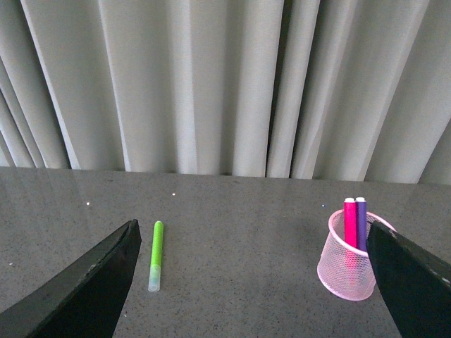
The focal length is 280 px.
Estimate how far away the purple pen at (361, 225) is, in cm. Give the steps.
True span ≈ 6.9 cm
Edge pixels: (360, 197), (362, 250)
Span in pixels = √((362 − 360)² + (250 − 197)²) = 53 px
Distance from the camera = focal length × true span ÷ span in pixels = 280 × 6.9 ÷ 53 = 36.5 cm
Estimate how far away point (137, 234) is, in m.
0.101
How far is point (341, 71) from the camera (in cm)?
55.0
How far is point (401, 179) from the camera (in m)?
0.685
